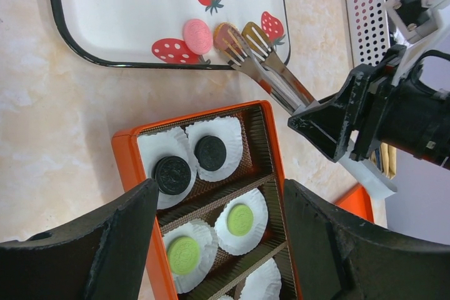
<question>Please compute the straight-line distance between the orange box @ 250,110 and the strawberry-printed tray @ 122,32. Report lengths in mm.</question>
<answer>Best guess: 188 millimeters.</answer>
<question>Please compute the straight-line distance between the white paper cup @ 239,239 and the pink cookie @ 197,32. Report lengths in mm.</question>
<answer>Best guess: 289 millimeters.</answer>
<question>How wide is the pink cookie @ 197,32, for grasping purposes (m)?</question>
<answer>I'd put it at 0.044 meters.</answer>
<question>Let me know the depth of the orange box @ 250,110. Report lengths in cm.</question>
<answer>38.0 centimeters, roughly.</answer>
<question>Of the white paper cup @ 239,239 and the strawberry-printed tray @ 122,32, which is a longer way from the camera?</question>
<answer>The white paper cup is more distant.</answer>
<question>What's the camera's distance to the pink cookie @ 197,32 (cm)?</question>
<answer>Looks like 35.5 centimeters.</answer>
